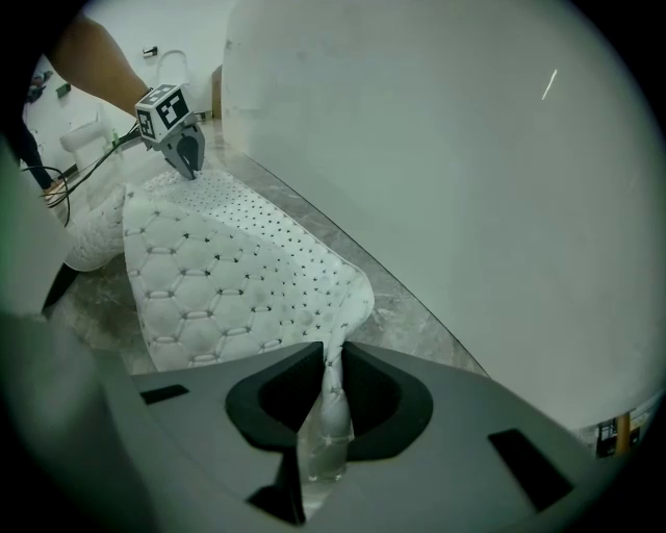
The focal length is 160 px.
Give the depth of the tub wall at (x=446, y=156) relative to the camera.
Roughly 10.9 centimeters.

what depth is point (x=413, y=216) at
I'd estimate 16.0 centimeters.

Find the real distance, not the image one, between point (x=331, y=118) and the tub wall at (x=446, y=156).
Approximately 15.7 centimeters.

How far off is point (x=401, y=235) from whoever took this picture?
I'd say 18.2 centimeters.

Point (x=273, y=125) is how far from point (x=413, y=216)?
~33.0 centimeters

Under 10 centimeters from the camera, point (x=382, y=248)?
no

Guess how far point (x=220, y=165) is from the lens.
Its depth is about 33.1 centimeters.

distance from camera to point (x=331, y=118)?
Roughly 16.8 centimeters.

